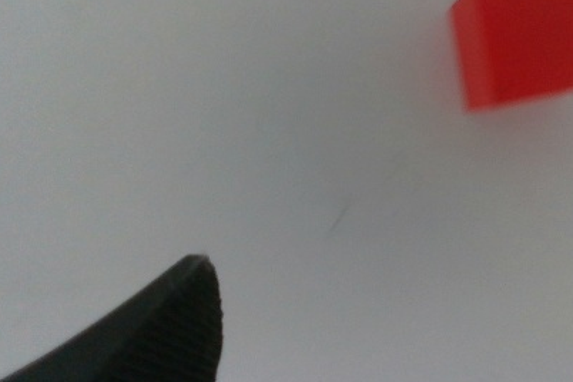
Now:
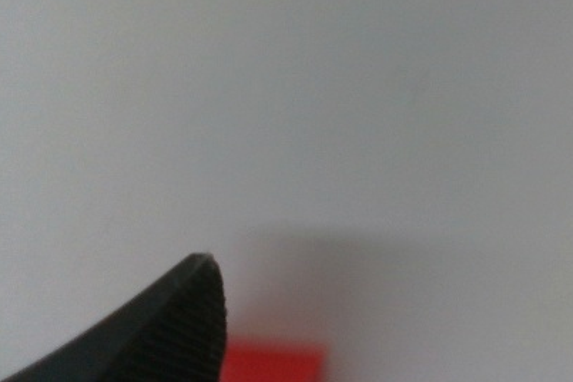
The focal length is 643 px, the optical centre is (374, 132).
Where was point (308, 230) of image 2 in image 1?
out of view
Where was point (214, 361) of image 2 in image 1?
on the gripper
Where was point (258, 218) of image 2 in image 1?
out of view
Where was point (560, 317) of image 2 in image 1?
out of view
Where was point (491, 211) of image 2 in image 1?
out of view
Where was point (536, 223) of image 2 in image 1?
out of view
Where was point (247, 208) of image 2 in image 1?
out of view
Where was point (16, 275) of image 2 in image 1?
out of view
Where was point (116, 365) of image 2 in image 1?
on the gripper
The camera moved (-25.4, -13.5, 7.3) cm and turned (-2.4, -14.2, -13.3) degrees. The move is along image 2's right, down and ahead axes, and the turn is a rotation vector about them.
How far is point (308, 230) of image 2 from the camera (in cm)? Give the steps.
Match in image 1: out of view, so can't triangulate
Depth: about 26.6 cm
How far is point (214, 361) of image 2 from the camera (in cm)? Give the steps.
Match in image 1: it moves with the camera, so can't triangulate
Depth: about 11.5 cm
